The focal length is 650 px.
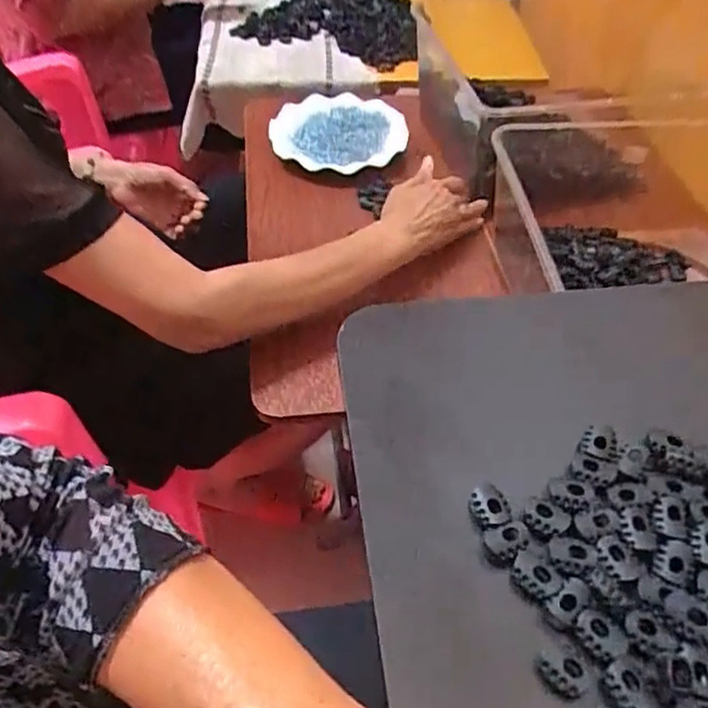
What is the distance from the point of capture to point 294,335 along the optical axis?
1.993 ft

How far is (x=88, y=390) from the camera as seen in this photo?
0.64 meters

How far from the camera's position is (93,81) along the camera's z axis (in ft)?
3.97

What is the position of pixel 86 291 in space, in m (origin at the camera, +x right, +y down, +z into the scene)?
(-0.243, -0.057, 0.592)

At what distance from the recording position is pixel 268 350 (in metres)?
0.60

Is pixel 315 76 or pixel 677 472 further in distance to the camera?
pixel 315 76

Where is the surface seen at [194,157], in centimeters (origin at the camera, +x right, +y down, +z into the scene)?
(-29.9, -36.9, 122.4)

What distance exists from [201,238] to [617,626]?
705 millimetres

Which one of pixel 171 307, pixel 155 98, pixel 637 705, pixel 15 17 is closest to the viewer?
pixel 637 705

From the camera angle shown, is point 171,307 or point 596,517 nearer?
point 596,517

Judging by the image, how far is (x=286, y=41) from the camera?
48.30 inches

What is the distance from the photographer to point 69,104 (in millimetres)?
1226

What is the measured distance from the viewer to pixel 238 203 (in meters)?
1.21

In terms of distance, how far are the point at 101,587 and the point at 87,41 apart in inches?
46.74

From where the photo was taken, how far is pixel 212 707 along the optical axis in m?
0.23

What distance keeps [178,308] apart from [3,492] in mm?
336

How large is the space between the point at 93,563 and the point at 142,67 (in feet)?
3.83

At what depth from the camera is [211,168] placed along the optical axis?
121.3 cm

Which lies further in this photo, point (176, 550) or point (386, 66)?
point (386, 66)

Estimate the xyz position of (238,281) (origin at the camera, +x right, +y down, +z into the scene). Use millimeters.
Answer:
(-105, -66, 592)

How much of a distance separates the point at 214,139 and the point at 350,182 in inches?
17.13

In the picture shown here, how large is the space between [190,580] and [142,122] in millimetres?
1155

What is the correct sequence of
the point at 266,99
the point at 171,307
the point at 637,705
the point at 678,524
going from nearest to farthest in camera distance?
the point at 637,705 < the point at 678,524 < the point at 171,307 < the point at 266,99
